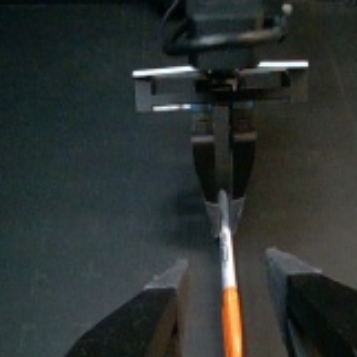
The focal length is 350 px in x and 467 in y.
depth reading for the spot at x=36, y=7 ... 0.612 m
direct distance the cap near x=231, y=333–the spot at x=224, y=351 ... 0.019 m
the spot at x=63, y=191 distance from lens ... 0.403 m
